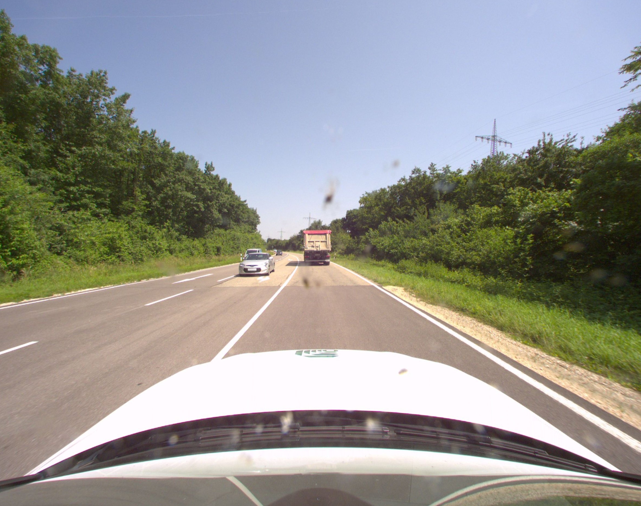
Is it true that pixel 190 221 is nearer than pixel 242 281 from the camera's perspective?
No

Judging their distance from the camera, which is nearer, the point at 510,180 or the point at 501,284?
the point at 501,284

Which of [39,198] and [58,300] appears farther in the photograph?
[39,198]

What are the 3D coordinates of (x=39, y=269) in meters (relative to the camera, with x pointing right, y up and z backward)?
(-13.68, -0.76, -12.43)

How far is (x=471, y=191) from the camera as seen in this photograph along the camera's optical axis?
32255 mm

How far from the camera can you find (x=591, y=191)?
8221 mm

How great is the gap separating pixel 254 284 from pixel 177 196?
33.7m

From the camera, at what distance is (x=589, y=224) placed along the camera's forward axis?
982cm

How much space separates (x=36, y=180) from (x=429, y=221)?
33.2 meters

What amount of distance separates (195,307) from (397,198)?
129 feet

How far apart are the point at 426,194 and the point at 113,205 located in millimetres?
44975

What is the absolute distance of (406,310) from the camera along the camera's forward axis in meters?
6.61

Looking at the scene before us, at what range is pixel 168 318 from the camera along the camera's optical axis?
605 cm

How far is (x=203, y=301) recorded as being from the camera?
808 cm

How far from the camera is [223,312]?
657 cm

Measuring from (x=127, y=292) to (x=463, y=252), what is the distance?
1544 cm

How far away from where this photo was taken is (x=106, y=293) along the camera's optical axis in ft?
31.9

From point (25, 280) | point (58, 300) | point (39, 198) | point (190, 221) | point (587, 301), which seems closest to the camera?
point (587, 301)

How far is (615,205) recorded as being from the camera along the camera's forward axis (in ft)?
25.6

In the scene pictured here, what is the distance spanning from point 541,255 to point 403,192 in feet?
84.6

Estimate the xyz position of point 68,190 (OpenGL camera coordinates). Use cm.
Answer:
(-2424, 592, -2458)

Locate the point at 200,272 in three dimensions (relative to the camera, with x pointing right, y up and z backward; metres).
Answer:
(-8.73, -1.39, -18.98)

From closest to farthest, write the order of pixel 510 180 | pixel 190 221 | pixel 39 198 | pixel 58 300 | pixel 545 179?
pixel 58 300 < pixel 39 198 < pixel 545 179 < pixel 510 180 < pixel 190 221
